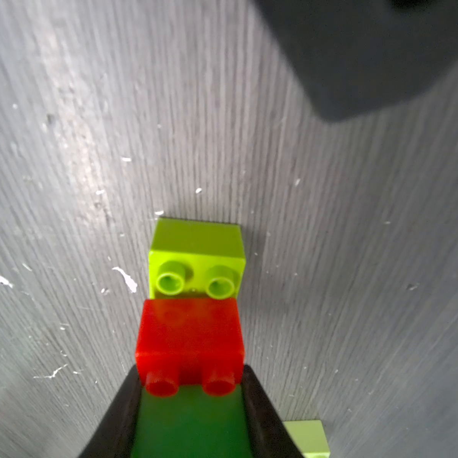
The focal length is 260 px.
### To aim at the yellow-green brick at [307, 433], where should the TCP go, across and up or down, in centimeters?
Right 7.7 centimeters; down 11.8 centimeters.

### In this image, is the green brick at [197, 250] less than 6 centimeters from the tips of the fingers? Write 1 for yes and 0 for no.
1

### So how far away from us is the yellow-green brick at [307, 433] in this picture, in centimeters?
Approximately 18.6 centimeters.

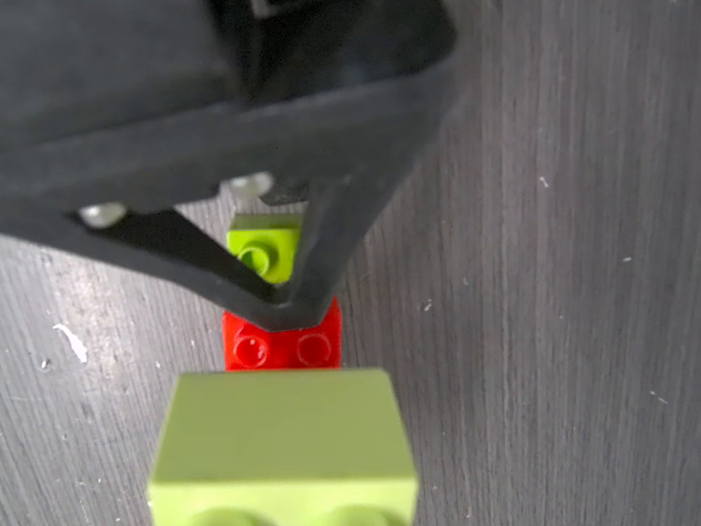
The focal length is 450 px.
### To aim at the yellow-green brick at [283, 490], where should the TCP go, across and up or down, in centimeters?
Left 0.2 centimeters; up 4.1 centimeters.

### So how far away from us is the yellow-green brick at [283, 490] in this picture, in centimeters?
Approximately 5.3 centimeters.

